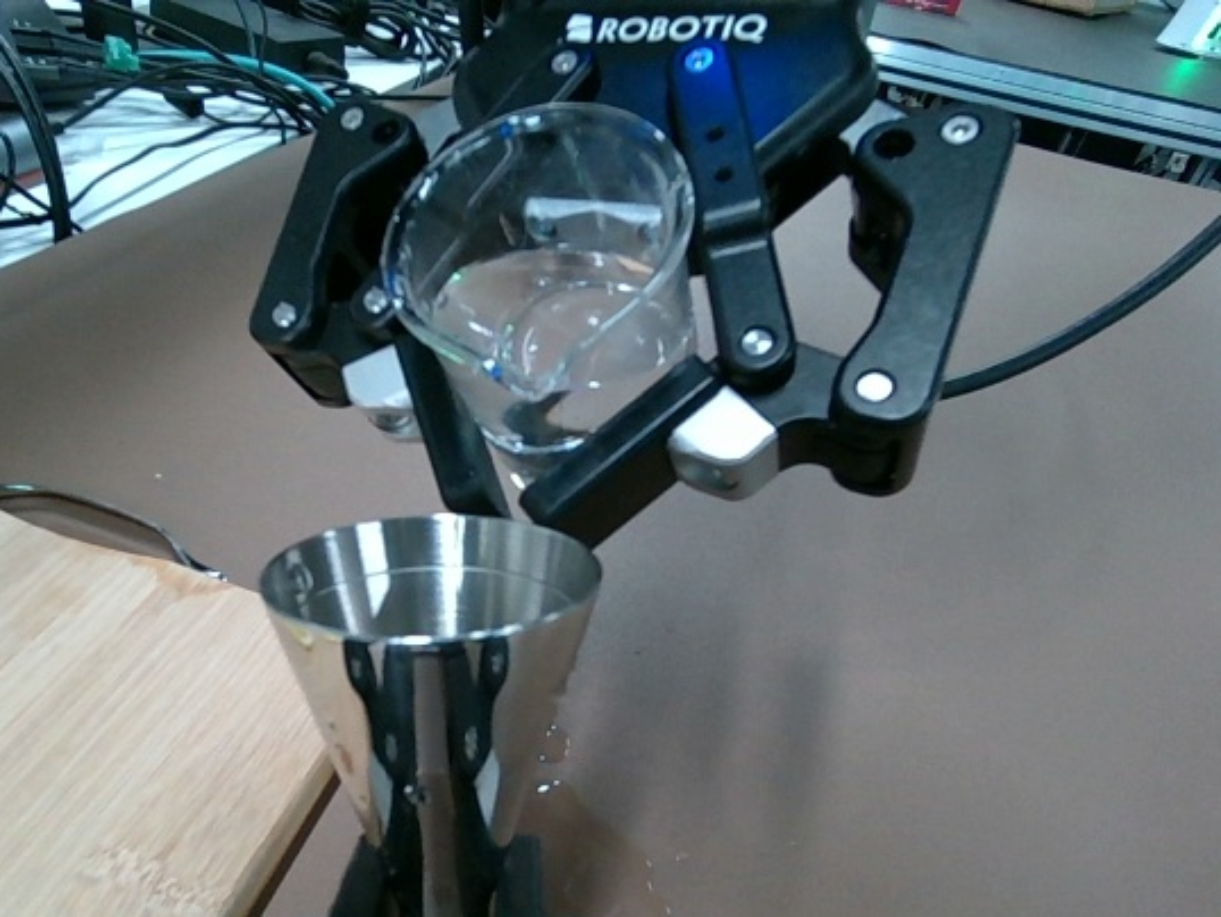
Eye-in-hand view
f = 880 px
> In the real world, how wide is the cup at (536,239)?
around 2.0 in
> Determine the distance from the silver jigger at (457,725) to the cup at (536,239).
around 3.7 in
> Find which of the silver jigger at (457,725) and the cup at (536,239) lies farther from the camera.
the cup
